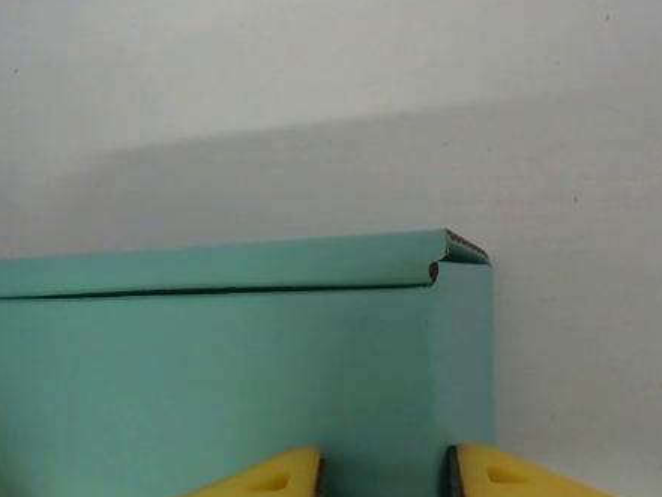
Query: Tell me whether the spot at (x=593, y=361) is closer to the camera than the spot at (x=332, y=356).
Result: no
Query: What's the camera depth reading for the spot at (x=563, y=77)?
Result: 11.4 cm, roughly.
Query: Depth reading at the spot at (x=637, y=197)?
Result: The spot at (x=637, y=197) sits about 10.7 cm away.
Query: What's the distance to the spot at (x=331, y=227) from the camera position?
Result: Maybe 13.3 cm.
